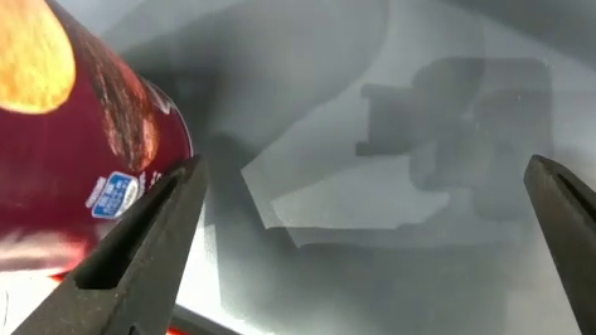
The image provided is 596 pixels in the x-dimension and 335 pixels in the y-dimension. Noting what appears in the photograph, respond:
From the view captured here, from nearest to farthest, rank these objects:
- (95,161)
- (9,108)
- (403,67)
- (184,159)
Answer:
(9,108), (95,161), (184,159), (403,67)

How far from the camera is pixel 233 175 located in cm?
14.1

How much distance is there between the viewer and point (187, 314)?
0.444ft

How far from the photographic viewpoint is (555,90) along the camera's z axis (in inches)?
5.69

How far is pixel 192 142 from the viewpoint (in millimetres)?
144

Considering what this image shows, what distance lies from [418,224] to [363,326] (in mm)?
38

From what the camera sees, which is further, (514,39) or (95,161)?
(514,39)

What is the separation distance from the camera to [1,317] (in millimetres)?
148

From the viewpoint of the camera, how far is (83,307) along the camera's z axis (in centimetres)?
7.5

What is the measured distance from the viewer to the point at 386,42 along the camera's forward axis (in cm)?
14.9

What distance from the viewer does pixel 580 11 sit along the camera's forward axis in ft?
0.492

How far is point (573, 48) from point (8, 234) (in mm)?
177

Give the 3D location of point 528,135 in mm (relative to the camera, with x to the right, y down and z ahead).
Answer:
(82, -11, 142)

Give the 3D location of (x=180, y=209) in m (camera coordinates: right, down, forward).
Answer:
(-0.028, 0.011, 0.105)

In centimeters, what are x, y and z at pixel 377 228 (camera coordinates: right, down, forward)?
(2.7, 2.1, 13.7)

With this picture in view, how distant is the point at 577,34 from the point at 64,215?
6.81 inches

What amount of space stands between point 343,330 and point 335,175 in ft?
0.166

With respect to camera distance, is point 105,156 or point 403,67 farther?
point 403,67

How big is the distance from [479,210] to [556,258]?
1.41 inches

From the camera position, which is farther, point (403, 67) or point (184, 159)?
point (403, 67)

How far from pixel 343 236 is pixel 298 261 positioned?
1.7 centimetres

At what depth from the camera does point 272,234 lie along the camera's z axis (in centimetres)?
13.7

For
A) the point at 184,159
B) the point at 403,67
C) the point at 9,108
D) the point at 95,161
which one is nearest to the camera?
the point at 9,108
